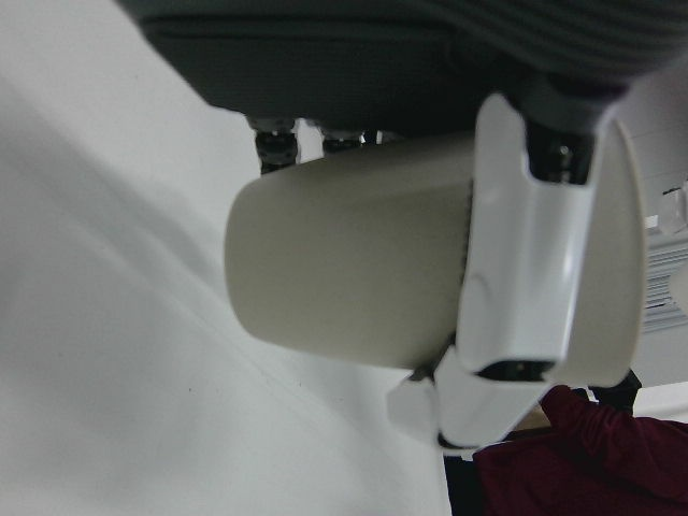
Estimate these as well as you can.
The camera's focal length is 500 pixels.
### From the camera, how far is the point at (639, 238)?
(A) 4.5 cm (B) 45.1 cm (C) 20.9 cm (D) 9.7 cm
(D)

### I want to know how far the point at (404, 355) is from the camera.
(A) 11.4 cm (B) 5.2 cm (C) 55.0 cm (D) 25.1 cm
(A)

### The point at (513, 89) or the point at (410, 309), which one's closer?
(A) the point at (513, 89) (B) the point at (410, 309)
(A)

### From where this photo was taken, how far away is the point at (604, 318)?
(A) 10.0 cm (B) 6.2 cm
(A)

### quick q: the point at (612, 332) farther from cam than the point at (55, 163)?
(A) Yes (B) No
(B)

### Roughly how far is the point at (639, 238) from the point at (55, 163) in the actual scene?
(A) 23.2 cm (B) 14.5 cm
(A)

### how far between the point at (410, 309) and the point at (612, 332)
(A) 4.1 cm (B) 2.1 cm (C) 8.2 cm
(A)

